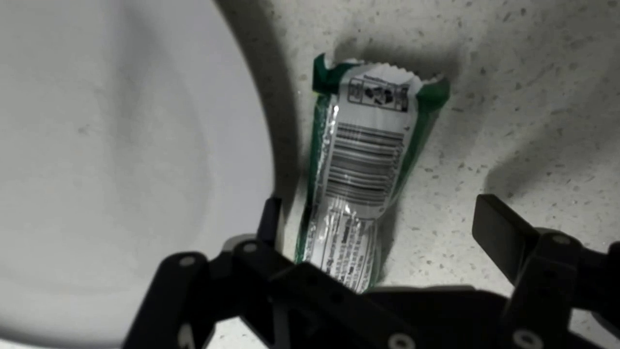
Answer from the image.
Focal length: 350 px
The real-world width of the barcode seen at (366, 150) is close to 2.5cm.
